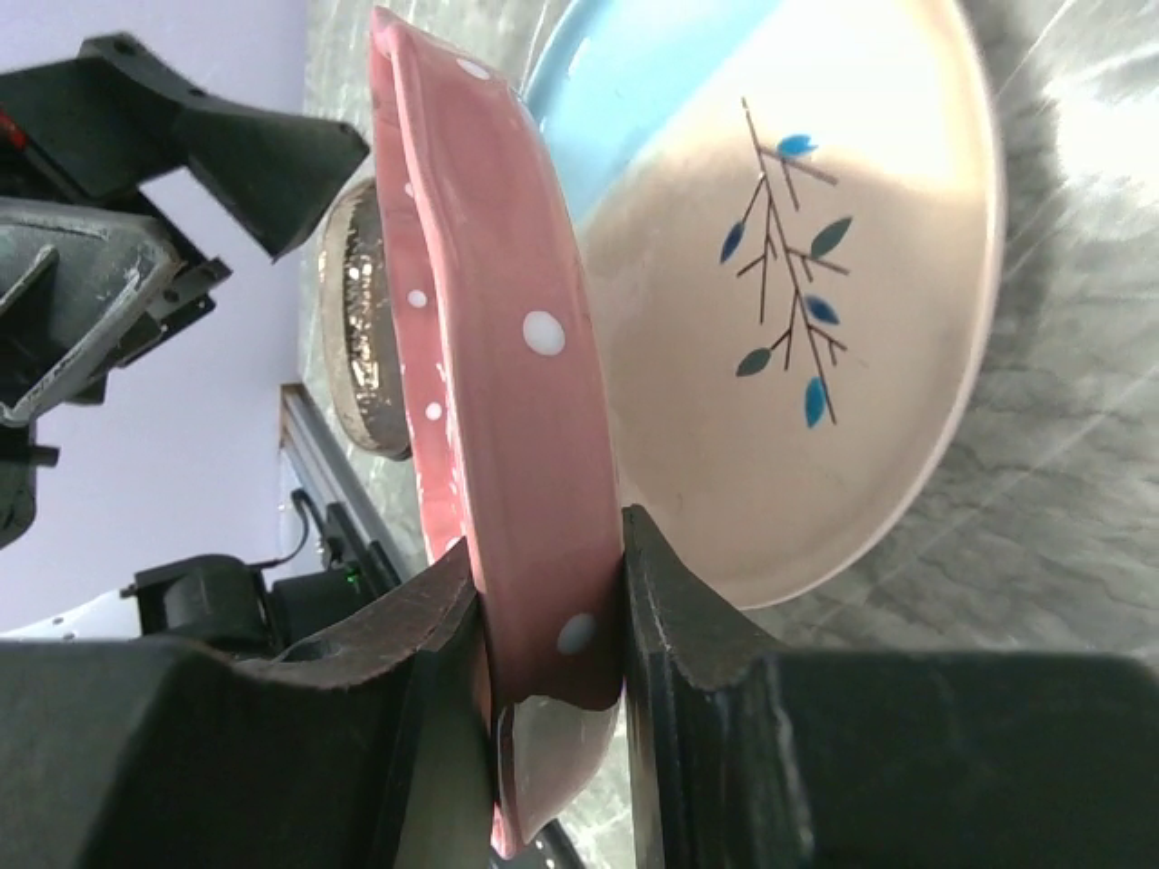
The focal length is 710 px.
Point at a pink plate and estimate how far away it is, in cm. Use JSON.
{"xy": [484, 276], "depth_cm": 9.9}
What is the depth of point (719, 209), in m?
0.20
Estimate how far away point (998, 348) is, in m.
0.15
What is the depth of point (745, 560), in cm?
20.9
